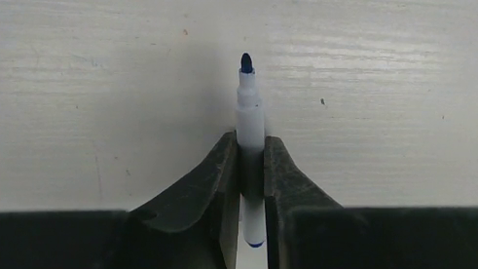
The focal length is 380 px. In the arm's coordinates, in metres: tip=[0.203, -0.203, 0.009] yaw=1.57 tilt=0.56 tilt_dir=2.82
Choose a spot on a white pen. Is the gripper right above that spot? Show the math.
White pen: at (249, 110)
Spot straight below the gripper: (253, 142)
Offset right in the picture ≈ -0.002 m
Offset up in the picture ≈ 0.016 m
Picture right, in the arm's axes = (cos(yaw), sin(yaw)) = (cos(1.57), sin(1.57)) = (0.001, 1.000)
Picture up, in the arm's axes = (-sin(yaw), cos(yaw)) = (-1.000, 0.001)
Move = offset right * picture right + offset up * picture up = -0.002 * (0.001, 1.000) + 0.016 * (-1.000, 0.001) = (-0.016, -0.002) m
Goal = tip + move = (0.203, -0.203) + (-0.016, -0.002) = (0.187, -0.205) m
Distance to move = sqrt((-0.016)^2 + (-0.002)^2) = 0.016 m
Lined up (within 0.02 m)? 0.016 < 0.02, so yes
